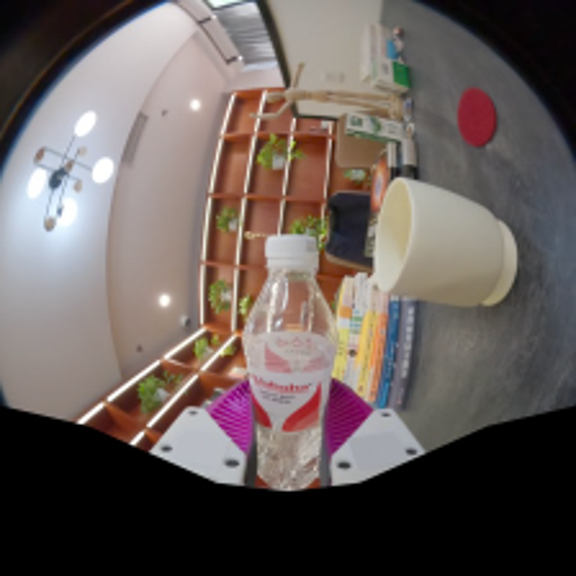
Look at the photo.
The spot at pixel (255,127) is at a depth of 2.13 m.
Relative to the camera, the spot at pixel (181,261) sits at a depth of 2.29 m.
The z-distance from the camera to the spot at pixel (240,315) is 2.66 m.
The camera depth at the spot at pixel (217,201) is 2.44 m.
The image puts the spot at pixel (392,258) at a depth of 0.18 m.
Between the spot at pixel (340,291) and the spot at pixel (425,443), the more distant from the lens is the spot at pixel (340,291).
